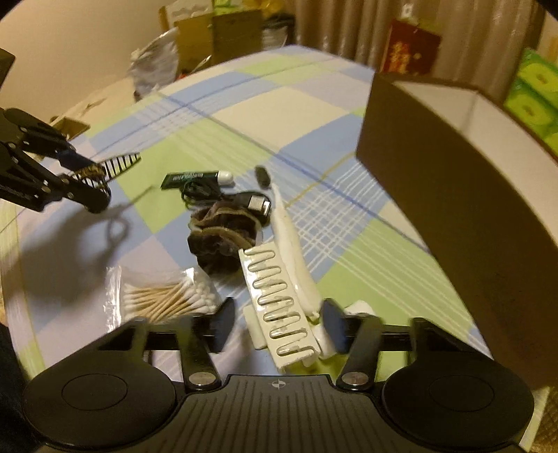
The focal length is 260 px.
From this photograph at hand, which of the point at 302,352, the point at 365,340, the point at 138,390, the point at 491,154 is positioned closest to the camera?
the point at 138,390

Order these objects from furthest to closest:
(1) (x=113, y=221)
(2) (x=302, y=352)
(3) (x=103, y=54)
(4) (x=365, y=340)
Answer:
(3) (x=103, y=54) → (1) (x=113, y=221) → (2) (x=302, y=352) → (4) (x=365, y=340)

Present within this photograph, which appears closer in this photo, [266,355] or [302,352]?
[302,352]

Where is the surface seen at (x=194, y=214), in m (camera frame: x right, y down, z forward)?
(-0.063, -0.020, 0.190)

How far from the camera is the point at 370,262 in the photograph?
0.226m

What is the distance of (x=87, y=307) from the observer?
7.31 inches

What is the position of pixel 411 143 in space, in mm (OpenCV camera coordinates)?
(126, -93, 212)

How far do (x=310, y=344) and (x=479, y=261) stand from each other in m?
0.161

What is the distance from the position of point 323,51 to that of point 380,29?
38.5cm

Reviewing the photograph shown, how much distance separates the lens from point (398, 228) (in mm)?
249

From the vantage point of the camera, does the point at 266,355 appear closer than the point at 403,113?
Yes

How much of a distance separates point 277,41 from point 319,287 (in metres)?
1.547

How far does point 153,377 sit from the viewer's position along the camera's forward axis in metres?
0.054

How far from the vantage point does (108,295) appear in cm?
18.9

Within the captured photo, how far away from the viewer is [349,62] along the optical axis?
54.8 cm

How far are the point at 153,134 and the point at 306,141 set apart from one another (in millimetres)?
226

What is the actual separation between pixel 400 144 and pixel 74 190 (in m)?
0.298

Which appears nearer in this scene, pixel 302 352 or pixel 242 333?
pixel 302 352

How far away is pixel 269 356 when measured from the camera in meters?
0.174

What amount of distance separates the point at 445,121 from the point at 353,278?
0.512 ft

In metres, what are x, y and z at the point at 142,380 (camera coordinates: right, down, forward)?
(-0.034, 0.035, 0.052)

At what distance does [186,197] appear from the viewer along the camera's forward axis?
25.4 centimetres

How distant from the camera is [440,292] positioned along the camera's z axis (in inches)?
8.17
